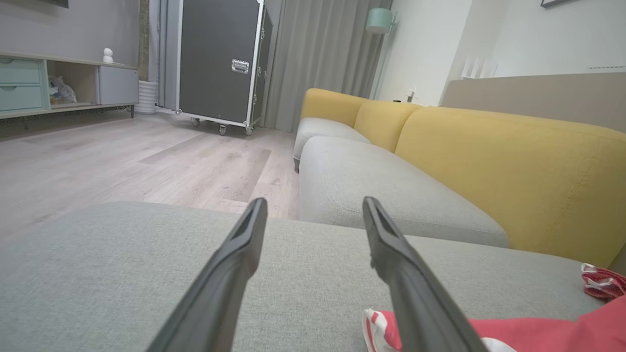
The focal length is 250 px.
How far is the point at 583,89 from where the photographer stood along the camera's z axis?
0.874m

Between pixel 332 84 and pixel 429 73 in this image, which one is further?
pixel 332 84

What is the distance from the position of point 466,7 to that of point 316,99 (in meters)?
1.513

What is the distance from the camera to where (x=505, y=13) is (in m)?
1.651

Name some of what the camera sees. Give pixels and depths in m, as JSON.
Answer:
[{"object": "black wheeled flight case", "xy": [220, 59], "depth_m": 2.310}]

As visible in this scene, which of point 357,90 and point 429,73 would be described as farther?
point 357,90

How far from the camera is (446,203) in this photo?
73.8cm

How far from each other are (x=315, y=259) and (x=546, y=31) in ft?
6.309

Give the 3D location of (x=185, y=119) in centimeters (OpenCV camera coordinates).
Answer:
(-149.3, -65.7, 285.8)

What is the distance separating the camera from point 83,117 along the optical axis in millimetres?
2129

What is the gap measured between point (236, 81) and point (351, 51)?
1821 millimetres

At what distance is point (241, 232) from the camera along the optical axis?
3.32 inches

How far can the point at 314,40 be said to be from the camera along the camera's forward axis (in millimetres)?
3329

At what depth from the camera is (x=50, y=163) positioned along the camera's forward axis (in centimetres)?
119.6

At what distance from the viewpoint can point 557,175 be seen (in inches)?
25.22

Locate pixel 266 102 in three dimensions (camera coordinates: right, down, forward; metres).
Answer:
(-0.658, -1.045, 3.506)

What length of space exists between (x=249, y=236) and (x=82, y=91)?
8.973ft
